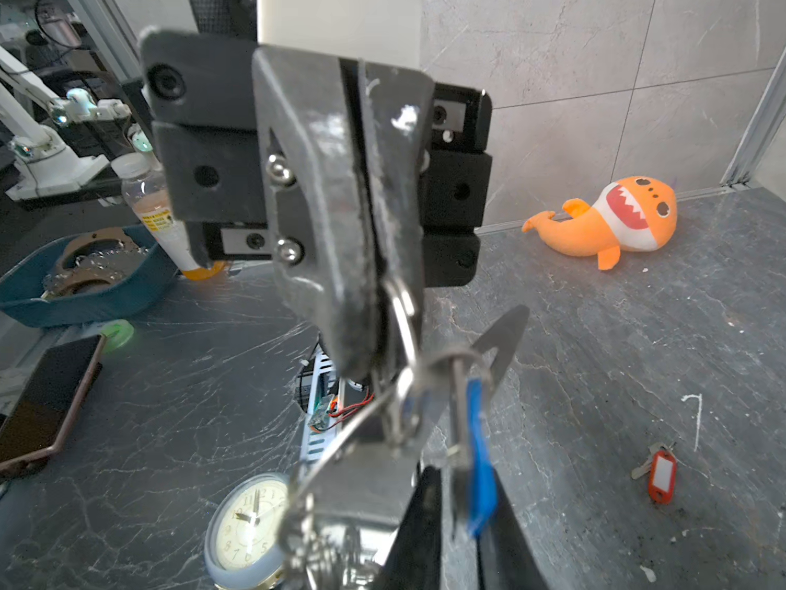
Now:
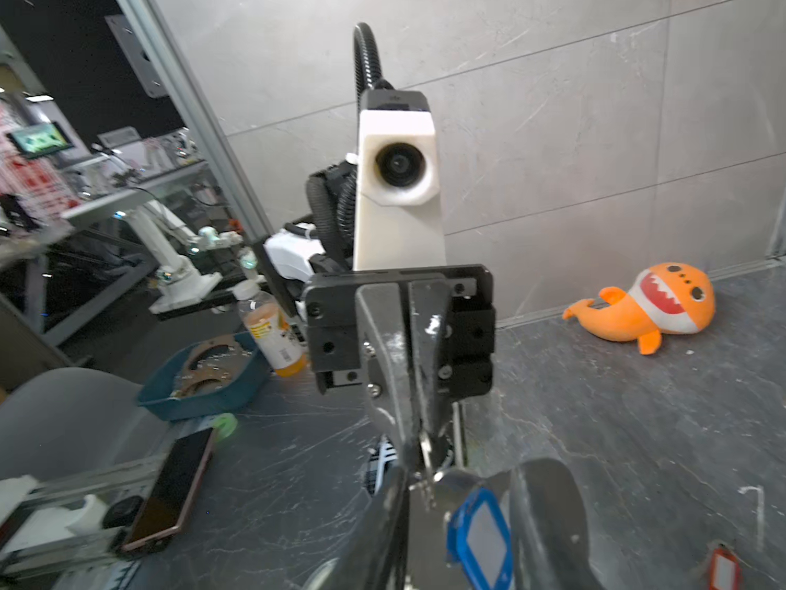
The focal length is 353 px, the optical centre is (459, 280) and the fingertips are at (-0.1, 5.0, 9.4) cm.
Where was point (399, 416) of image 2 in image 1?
[331, 247]
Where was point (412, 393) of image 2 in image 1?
[362, 207]
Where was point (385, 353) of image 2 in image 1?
[307, 140]
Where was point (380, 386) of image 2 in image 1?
[300, 238]
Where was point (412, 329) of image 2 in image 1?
[363, 115]
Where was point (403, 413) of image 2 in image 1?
[342, 239]
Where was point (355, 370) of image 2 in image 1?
[261, 230]
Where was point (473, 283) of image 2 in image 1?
[461, 111]
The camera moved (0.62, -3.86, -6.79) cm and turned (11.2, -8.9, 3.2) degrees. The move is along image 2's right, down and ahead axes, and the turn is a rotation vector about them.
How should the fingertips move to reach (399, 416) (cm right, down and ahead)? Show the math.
In image 1: (331, 247)
Lens distortion: small, but non-square pixels can throw off triangulation
Depth ≈ 12.0 cm
Right of the camera ≈ -2.1 cm
Down from the camera ≈ 4.3 cm
Offset = (right, down, depth) - fingertips = (-2.1, 4.3, 12.0) - (-0.1, 5.0, 9.4) = (-2.0, -0.7, 2.6) cm
If I closed now, would that point be between the fingertips? no
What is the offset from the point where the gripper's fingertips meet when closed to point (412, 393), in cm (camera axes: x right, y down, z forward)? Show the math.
In image 1: (362, 207)
Lens distortion: small, but non-square pixels can throw off triangulation
Depth ≈ 12.6 cm
Right of the camera ≈ -1.7 cm
Down from the camera ≈ 3.8 cm
Offset = (right, down, depth) - fingertips = (-1.7, 3.8, 12.6) - (-0.1, 5.0, 9.4) = (-1.6, -1.2, 3.2) cm
If I closed now, would that point be between the fingertips? no
